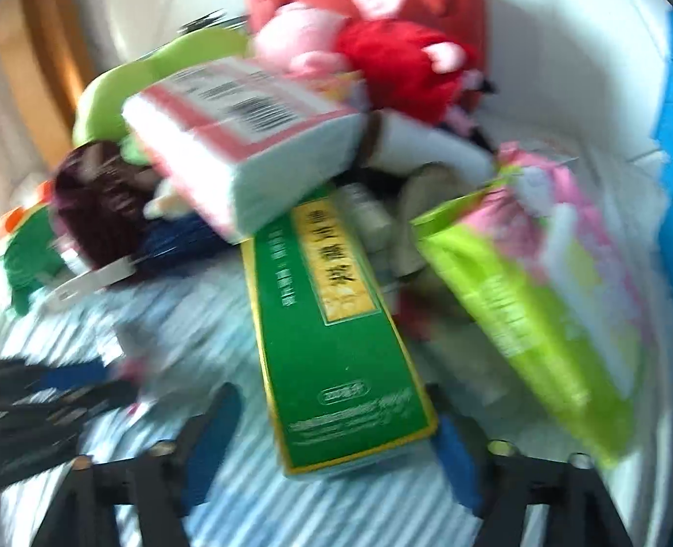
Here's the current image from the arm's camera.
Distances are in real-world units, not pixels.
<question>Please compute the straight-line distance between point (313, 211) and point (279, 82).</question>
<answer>About 8.2 cm</answer>
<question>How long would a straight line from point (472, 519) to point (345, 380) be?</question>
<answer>About 9.8 cm</answer>
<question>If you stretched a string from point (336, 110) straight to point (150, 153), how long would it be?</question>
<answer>About 10.9 cm</answer>
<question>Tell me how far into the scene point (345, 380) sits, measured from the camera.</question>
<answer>About 9.9 cm</answer>
